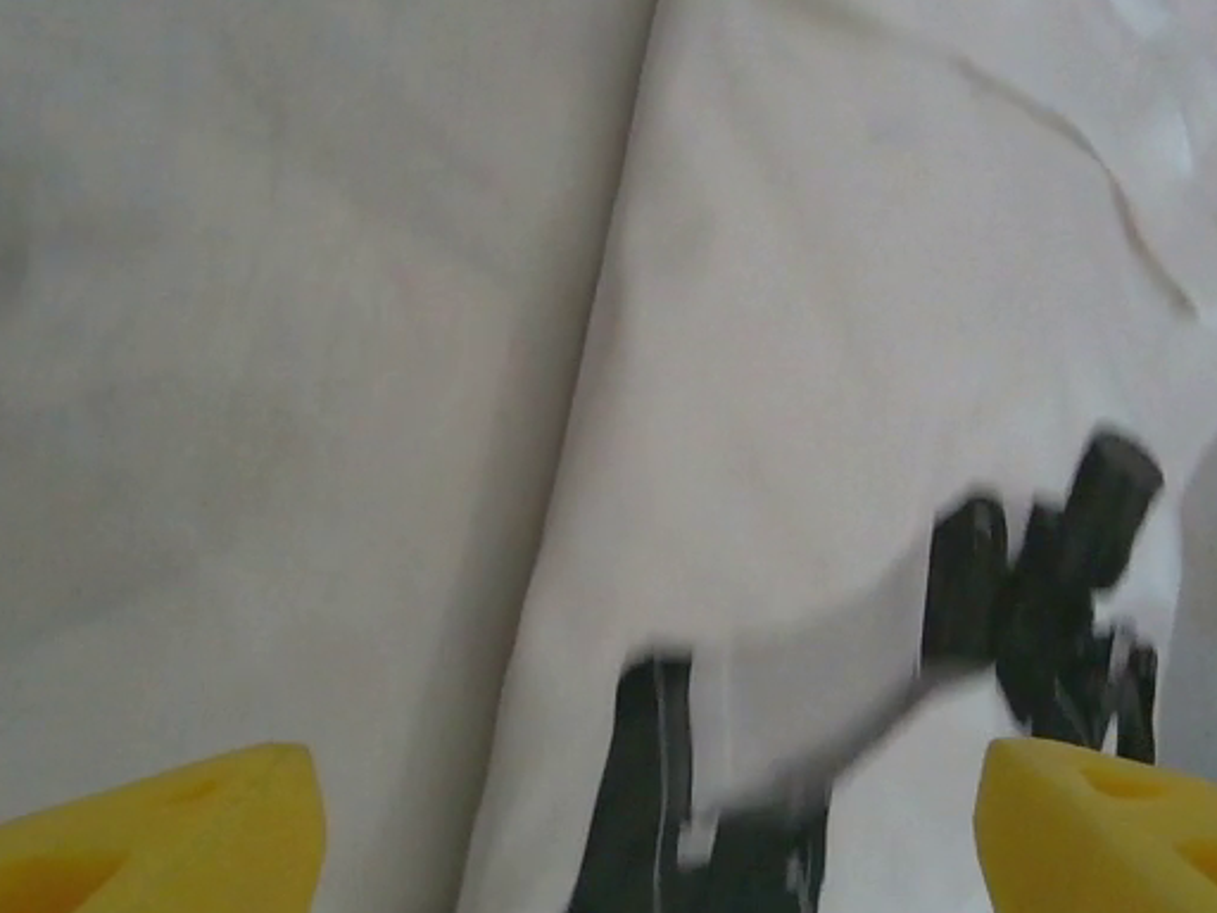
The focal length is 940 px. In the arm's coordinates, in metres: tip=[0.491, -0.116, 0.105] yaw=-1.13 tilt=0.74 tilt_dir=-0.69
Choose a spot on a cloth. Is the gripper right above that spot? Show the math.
Cloth: at (968, 203)
Spot straight below the gripper: (334, 594)
Offset right in the picture ≈ 0.145 m
Offset up in the picture ≈ 0.068 m
Picture right, in the arm's axes = (cos(yaw), sin(yaw)) = (cos(-1.13), sin(-1.13)) = (0.427, -0.904)
Picture up, in the arm's axes = (-sin(yaw), cos(yaw)) = (0.904, 0.427)
Move = offset right × picture right + offset up × picture up = 0.145 × (0.427, -0.904) + 0.068 × (0.904, 0.427) = (0.123, -0.102) m
New position = tip + move = (0.491, -0.116) + (0.123, -0.102) = (0.614, -0.218) m
Distance to move = √(0.123² + (-0.102)²) = 0.160 m
Lined up (within 0.02 m)? 0.160 ≥ 0.02, so no
